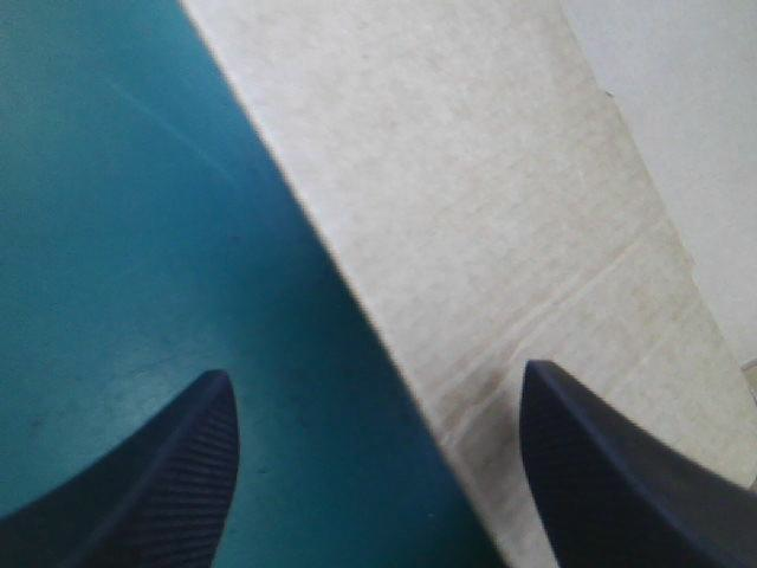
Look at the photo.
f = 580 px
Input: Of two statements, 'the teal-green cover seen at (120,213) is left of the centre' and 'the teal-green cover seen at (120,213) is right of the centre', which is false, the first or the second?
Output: The second
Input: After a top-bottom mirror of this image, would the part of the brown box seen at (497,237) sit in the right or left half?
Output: Right
